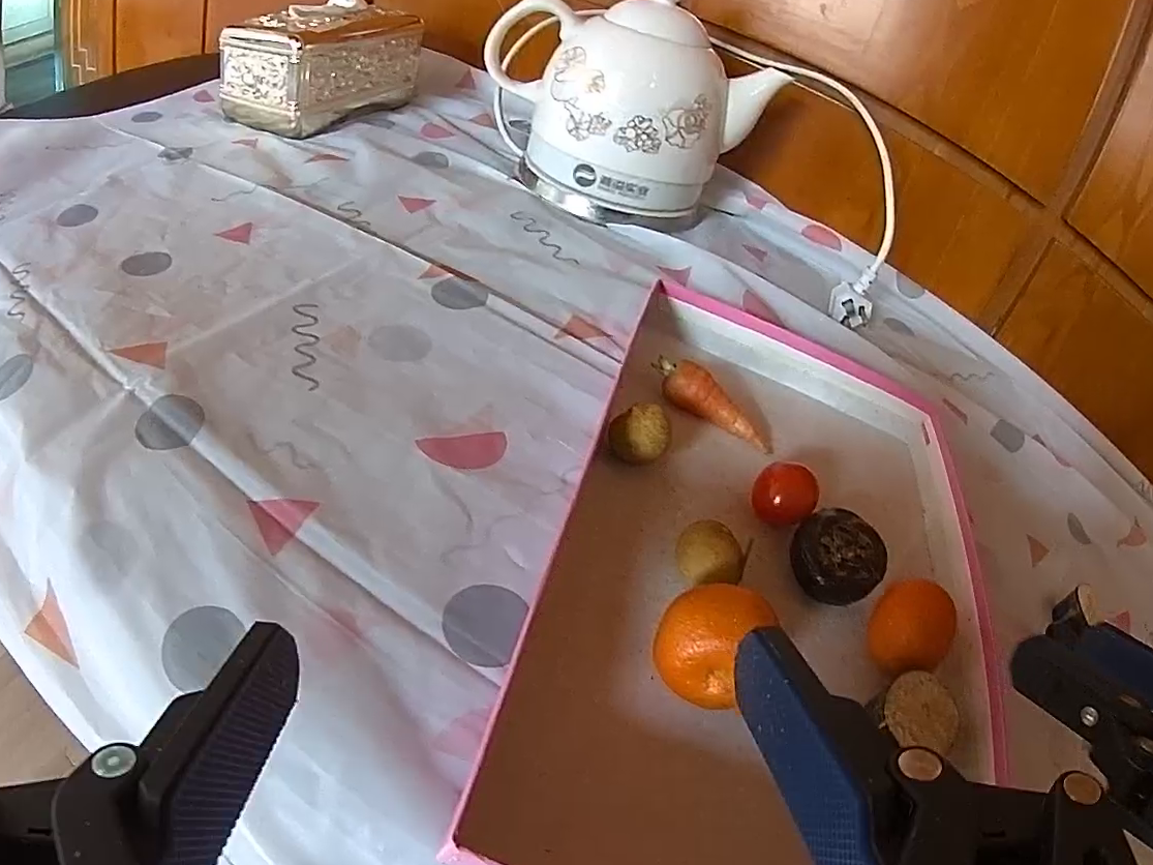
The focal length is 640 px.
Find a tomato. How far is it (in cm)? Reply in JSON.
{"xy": [787, 493], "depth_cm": 24.3}
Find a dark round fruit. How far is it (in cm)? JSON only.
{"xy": [839, 558], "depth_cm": 22.2}
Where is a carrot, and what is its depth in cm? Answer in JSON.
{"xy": [689, 385], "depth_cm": 28.8}
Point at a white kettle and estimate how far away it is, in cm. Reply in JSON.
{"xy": [637, 100], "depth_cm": 38.1}
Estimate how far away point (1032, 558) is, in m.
0.299
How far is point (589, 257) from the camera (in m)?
0.395
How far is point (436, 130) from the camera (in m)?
0.511
